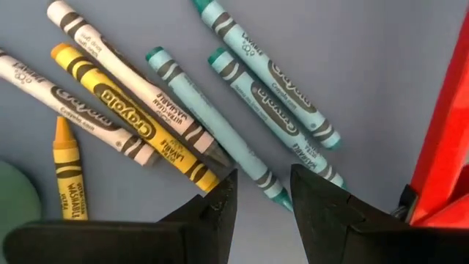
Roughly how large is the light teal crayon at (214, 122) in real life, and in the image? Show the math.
Actual size ≈ 9.2 cm
Opposite edges: (151, 50), (291, 210)
Size in the image = sqrt((291 - 151)^2 + (210 - 50)^2) = 213 px
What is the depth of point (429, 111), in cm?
11.3
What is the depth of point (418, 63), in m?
0.109
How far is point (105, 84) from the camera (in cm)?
9.1
